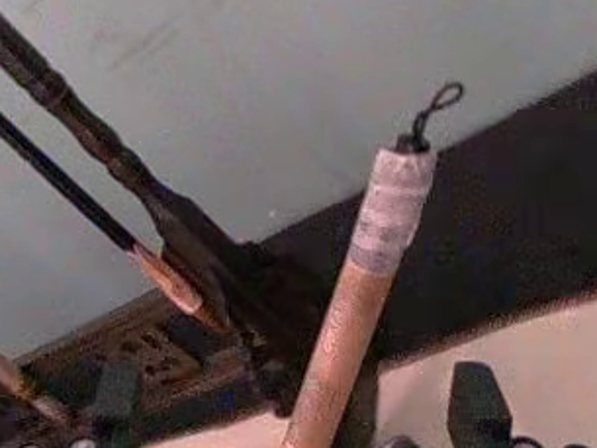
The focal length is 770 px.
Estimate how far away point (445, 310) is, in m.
0.365
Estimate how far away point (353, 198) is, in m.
0.507
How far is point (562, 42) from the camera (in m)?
0.422
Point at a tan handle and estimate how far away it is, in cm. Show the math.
Location: (335, 327)
Edge pixels: (334, 285), (385, 302)
Apparent span = sqrt((385 - 334)^2 + (302 - 285)^2) = 54 px
Actual span ≈ 1.4 cm
Distance = focal length * actual span / apparent span = 770 * 1.4 / 54 = 20.0 cm
